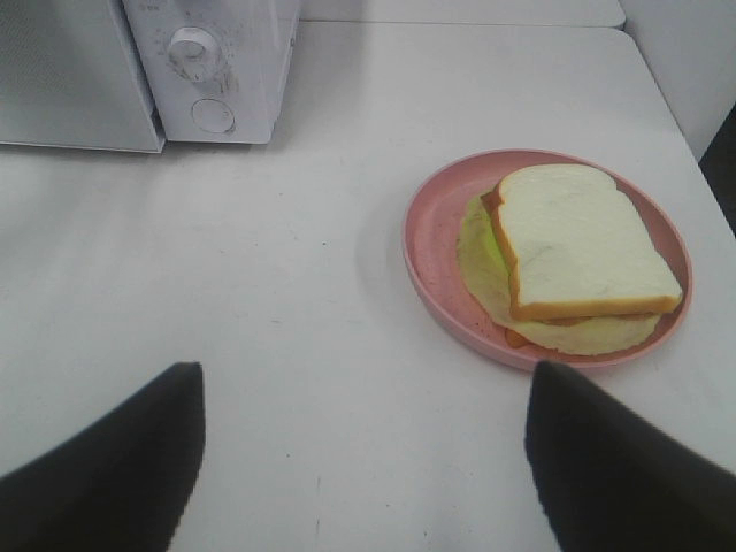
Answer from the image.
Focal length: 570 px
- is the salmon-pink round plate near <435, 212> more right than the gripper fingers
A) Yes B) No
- A
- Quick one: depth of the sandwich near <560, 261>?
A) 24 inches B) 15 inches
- B
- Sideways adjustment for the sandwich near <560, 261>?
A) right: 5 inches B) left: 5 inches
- A
